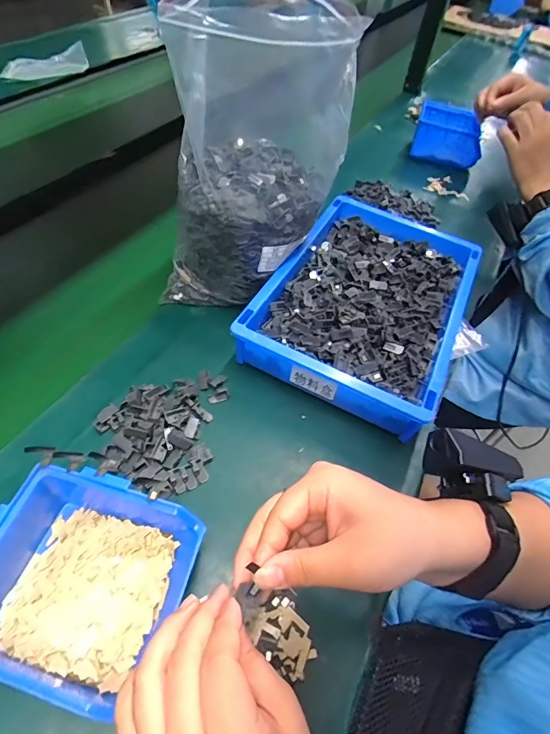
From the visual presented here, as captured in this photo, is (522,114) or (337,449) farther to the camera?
(522,114)

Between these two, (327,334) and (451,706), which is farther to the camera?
(327,334)

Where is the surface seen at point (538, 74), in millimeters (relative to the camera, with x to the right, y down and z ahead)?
(907, -1006, 1404)

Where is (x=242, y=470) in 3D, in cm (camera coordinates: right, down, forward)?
(-3.2, 10.0, 39.0)

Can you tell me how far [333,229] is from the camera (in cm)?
56.6

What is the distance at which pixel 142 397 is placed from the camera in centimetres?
40.3

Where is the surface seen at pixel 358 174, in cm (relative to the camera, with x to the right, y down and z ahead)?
(15.9, -36.7, 77.2)

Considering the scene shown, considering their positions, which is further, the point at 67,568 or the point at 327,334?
the point at 327,334

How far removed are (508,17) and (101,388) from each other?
2.174 m

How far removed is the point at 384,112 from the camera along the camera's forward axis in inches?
42.02

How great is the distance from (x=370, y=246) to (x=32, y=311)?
44.4 cm

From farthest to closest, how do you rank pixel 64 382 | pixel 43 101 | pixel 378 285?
pixel 43 101
pixel 378 285
pixel 64 382

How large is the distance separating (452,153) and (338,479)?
2.702 feet

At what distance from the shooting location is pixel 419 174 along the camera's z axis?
0.816m

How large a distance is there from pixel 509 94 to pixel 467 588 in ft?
2.505

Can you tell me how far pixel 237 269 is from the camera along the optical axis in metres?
0.445

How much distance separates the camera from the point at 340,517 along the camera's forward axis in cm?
23.1

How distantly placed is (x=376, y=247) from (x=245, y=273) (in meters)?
0.205

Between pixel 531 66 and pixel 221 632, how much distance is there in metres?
1.939

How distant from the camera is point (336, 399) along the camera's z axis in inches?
16.50

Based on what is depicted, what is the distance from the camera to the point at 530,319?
2.157 ft

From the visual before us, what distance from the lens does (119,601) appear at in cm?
29.3

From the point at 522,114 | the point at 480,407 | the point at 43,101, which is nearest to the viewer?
the point at 522,114
